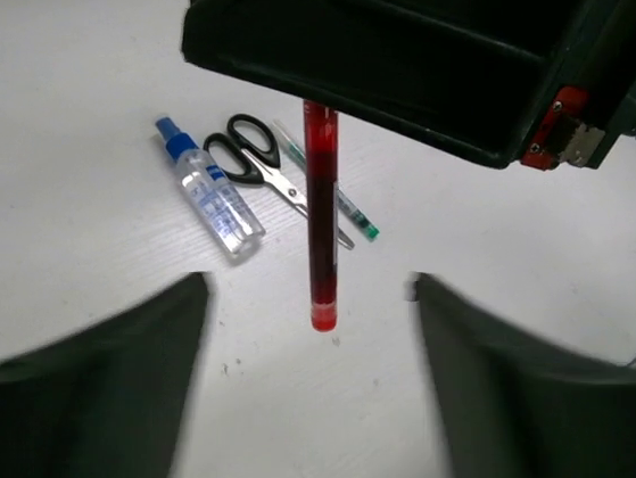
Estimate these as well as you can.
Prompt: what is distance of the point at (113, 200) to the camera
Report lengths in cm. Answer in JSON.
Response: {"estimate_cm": 35.3}

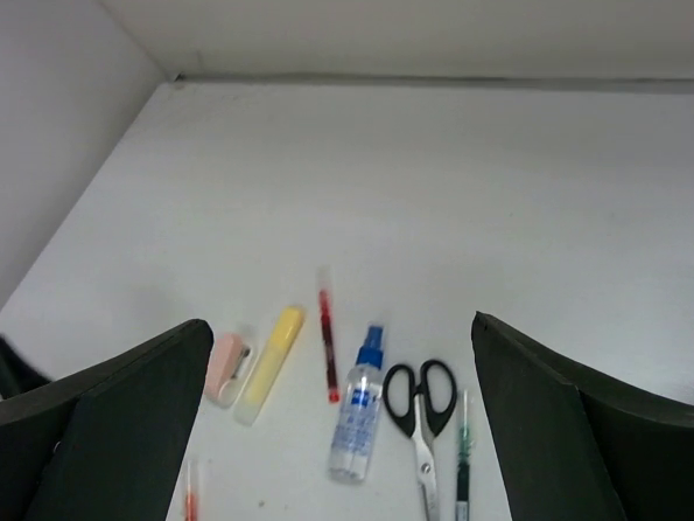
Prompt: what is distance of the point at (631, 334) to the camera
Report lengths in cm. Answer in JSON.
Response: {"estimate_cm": 35.0}

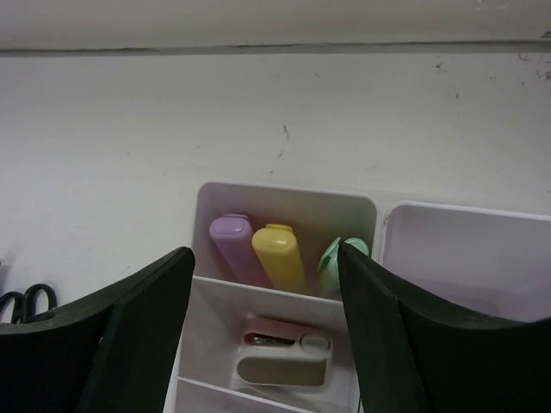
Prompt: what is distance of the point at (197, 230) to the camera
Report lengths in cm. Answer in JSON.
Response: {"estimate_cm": 18.5}

